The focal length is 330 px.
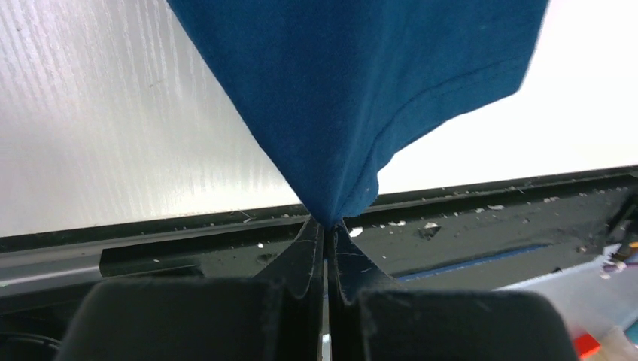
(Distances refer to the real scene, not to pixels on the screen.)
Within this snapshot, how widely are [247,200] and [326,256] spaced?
0.293 ft

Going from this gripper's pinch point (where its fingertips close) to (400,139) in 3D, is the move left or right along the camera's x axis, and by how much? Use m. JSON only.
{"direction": "right", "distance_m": 0.043}

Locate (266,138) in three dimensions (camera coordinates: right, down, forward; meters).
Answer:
(-0.024, -0.018, 0.137)

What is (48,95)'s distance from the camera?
0.384 ft

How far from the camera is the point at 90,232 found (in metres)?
0.16

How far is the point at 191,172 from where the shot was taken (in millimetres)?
154

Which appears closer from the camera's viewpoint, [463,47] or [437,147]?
[463,47]

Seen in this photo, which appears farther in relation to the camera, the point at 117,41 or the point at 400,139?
the point at 400,139

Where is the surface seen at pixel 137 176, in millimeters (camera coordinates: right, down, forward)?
(-85, -2, 146)

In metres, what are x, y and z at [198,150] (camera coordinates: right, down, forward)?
(-0.058, -0.014, 0.148)

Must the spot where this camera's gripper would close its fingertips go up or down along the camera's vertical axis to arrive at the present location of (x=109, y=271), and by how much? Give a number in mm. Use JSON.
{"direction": "down", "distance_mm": 28}

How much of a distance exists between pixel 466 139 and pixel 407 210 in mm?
62

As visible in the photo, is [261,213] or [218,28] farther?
[261,213]

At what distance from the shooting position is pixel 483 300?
0.03 metres

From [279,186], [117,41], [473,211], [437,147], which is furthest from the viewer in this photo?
[473,211]

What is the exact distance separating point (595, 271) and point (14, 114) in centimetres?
57.8

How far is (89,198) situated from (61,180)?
0.043 ft

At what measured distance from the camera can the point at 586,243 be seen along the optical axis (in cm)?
35.6

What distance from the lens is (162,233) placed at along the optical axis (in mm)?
170

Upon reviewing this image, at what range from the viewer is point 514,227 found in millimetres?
286

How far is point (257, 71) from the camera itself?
0.13m

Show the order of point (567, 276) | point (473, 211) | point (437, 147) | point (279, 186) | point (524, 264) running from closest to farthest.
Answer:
point (279, 186) < point (437, 147) < point (473, 211) < point (524, 264) < point (567, 276)

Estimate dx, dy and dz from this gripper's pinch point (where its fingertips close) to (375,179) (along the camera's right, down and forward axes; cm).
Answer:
(2.8, -2.0, 3.4)

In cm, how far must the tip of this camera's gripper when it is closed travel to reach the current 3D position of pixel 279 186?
4.0

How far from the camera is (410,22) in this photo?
14.2cm

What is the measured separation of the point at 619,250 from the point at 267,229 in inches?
17.93

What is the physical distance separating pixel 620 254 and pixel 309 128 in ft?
1.59
